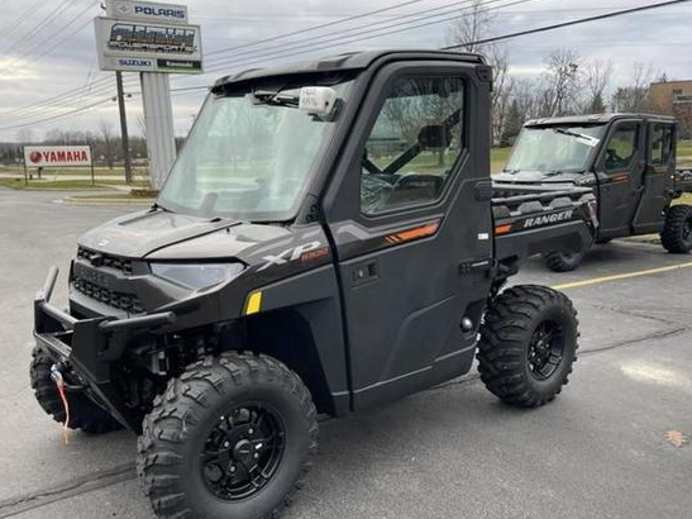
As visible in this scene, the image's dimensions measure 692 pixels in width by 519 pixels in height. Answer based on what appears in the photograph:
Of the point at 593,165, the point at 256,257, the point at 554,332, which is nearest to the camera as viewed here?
the point at 256,257

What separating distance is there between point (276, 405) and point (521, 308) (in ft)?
6.65

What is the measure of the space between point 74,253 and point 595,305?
896 cm

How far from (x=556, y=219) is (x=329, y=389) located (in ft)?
7.48

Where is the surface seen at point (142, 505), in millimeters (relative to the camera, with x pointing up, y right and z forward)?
(-1281, -1060, 3256)

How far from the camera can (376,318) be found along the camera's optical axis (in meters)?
3.35

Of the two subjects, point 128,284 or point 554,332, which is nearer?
point 128,284

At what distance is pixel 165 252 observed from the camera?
294cm

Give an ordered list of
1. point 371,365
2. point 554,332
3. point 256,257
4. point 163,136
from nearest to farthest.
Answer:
point 256,257, point 371,365, point 554,332, point 163,136

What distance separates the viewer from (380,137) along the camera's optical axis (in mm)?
3340

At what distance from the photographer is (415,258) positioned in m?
3.48

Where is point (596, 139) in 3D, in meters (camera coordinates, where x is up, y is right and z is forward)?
(1.82, 3.82, 9.61)

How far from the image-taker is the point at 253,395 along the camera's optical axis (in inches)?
115

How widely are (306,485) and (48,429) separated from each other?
6.31ft

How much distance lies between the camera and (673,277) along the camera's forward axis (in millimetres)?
8834

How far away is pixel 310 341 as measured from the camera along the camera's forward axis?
3210 millimetres

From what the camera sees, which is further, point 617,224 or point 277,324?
point 617,224

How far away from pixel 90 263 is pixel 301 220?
3.90 ft

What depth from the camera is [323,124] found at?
3195 millimetres

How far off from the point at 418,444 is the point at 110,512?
71.1 inches

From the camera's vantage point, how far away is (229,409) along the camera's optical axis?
2872 mm

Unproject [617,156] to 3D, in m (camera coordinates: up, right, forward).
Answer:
(1.61, 4.25, 9.85)

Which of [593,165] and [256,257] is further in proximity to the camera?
[593,165]
